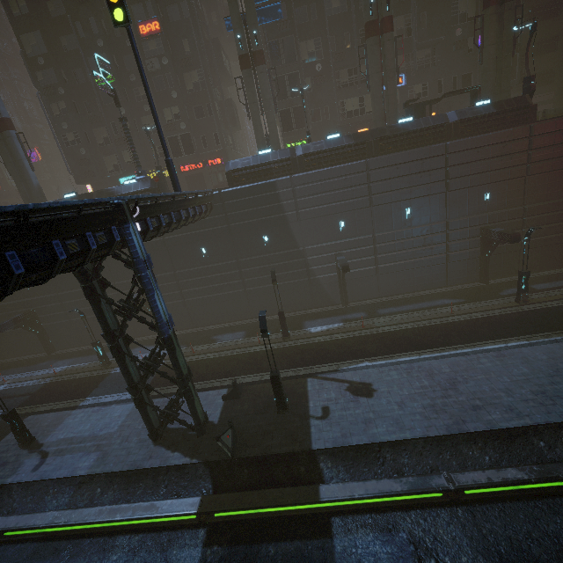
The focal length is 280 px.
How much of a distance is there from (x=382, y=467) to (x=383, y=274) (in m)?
16.4

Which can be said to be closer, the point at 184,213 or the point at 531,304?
the point at 184,213

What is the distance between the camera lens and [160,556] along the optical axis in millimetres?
10953

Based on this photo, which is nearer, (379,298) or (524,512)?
(524,512)

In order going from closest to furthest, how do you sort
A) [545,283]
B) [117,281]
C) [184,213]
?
1. [184,213]
2. [545,283]
3. [117,281]

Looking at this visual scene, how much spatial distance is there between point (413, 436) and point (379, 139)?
20418 mm

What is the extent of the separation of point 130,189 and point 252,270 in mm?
12415

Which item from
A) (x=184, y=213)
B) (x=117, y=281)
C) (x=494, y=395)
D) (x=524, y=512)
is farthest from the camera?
(x=117, y=281)

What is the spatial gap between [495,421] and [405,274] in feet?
48.0

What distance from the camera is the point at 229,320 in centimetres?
2738

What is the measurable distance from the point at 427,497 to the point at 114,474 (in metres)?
14.1

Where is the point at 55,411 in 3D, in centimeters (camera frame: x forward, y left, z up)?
(1934, 1551, -892)

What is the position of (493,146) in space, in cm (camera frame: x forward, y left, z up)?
(2136, -1612, 1025)

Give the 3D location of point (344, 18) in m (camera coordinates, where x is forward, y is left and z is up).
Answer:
(28.06, -6.27, 26.18)

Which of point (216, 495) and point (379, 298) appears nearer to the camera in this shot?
point (216, 495)

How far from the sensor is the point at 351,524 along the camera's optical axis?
10.7 meters

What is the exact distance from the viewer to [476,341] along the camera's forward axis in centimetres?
1748

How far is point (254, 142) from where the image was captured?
5800 centimetres

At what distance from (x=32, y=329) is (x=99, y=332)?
5.90 m

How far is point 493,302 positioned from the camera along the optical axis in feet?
70.1

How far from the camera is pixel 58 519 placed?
12.4m

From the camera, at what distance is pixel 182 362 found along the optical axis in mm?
13867

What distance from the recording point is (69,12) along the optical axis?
2770 cm
